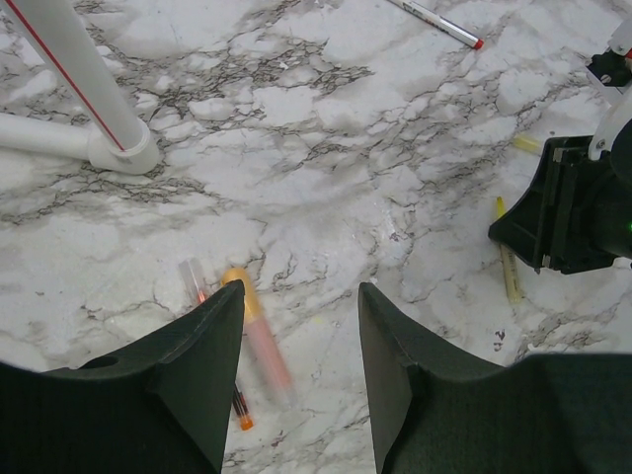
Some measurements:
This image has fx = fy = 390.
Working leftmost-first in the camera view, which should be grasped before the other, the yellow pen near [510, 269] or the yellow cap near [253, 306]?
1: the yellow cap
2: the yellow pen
1

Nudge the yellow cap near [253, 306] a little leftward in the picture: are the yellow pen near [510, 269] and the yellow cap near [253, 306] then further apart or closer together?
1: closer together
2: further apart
2

